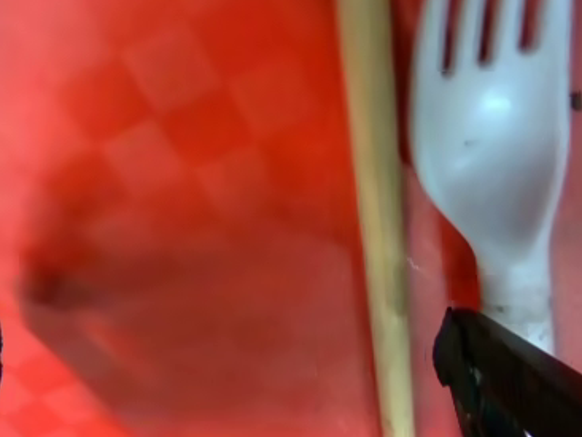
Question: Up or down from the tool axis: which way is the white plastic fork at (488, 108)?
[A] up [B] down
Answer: A

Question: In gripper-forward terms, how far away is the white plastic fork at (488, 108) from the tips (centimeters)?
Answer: 0.7 centimeters.

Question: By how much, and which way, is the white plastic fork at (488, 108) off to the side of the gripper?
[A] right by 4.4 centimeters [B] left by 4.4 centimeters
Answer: A

